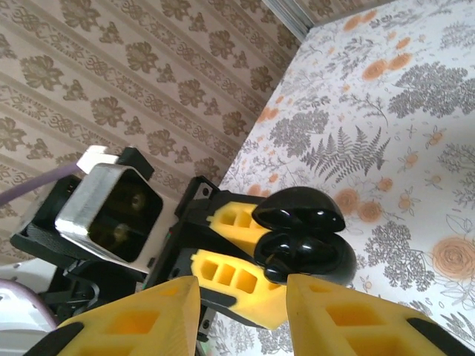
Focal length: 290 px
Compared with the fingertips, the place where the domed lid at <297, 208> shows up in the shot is higher.
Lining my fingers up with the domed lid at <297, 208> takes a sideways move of 25 millimeters right.
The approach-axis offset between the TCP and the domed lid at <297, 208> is 43 millimeters.
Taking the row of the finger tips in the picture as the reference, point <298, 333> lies below it.
